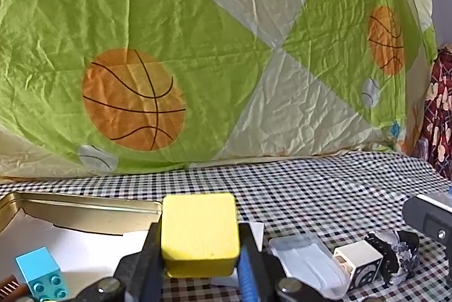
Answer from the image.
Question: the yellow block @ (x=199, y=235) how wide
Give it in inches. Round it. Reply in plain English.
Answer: The real width of the yellow block @ (x=199, y=235) is roughly 1 in.

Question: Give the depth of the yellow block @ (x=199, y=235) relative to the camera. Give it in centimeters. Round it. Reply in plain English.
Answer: Measured from the camera, the yellow block @ (x=199, y=235) is 10 cm away.

